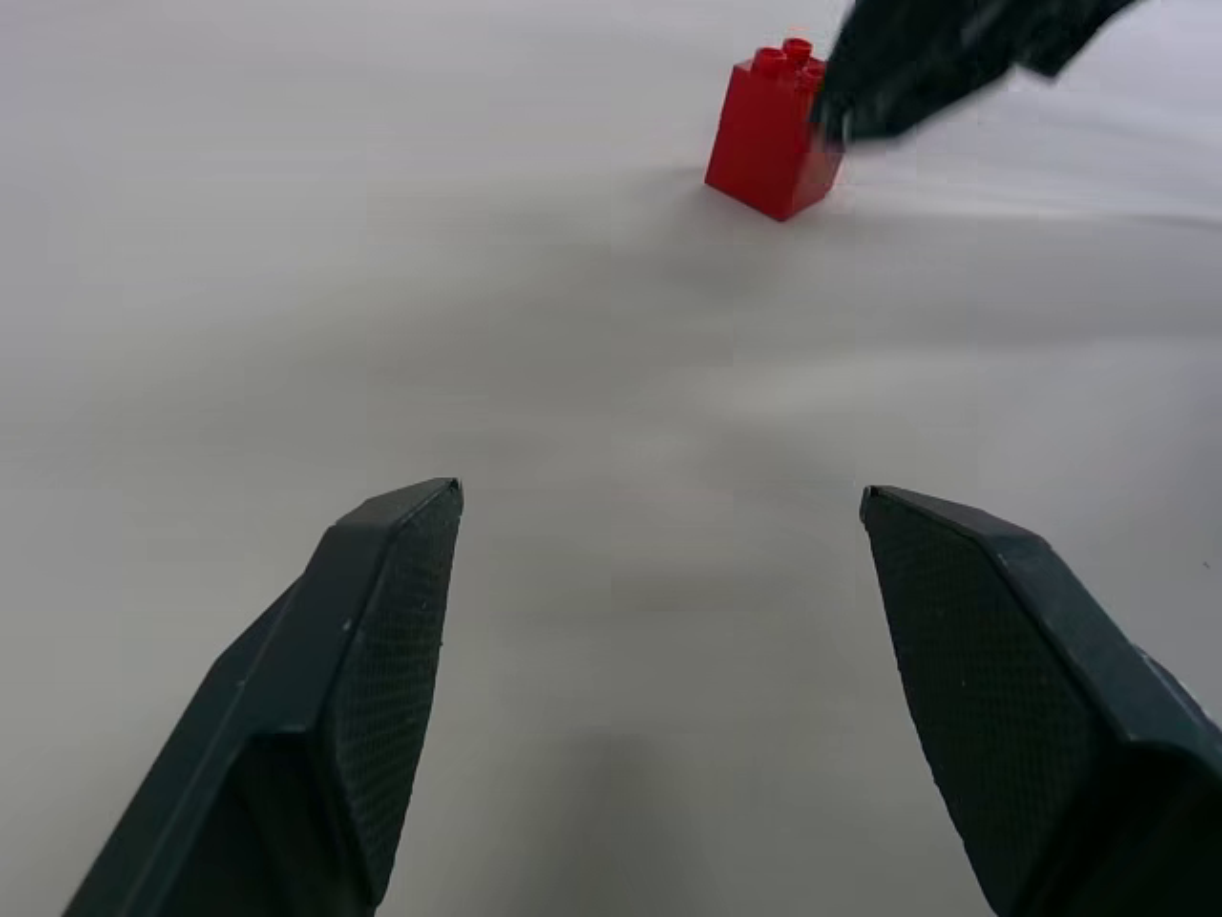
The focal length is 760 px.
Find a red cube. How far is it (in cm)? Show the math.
Position in the image: (776, 136)
Edge pixels: (761, 213), (804, 40)
Size in pixels = √((804 − 761)² + (213 − 40)²) = 178 px
True size ≈ 5.3 cm
Depth = focal length × true size / size in pixels = 760 × 5.3 / 178 = 22.6 cm
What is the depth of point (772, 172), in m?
0.234
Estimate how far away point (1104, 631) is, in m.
0.064
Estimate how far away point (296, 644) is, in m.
0.063
